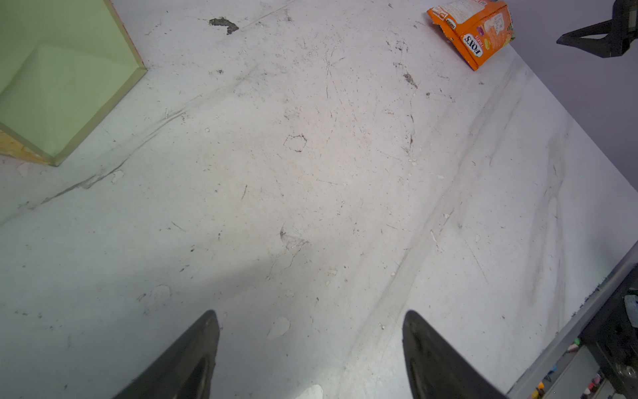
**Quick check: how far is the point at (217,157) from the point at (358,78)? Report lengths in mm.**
207 millimeters or so.

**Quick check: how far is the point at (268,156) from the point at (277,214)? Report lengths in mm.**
55 millimeters or so.

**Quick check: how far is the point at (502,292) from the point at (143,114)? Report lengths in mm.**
378 millimeters or so.

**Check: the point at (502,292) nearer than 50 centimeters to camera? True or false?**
true

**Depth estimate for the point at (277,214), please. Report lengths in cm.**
The point at (277,214) sits about 19.5 centimeters away.

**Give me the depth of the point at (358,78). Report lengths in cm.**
The depth is 29.6 centimeters.

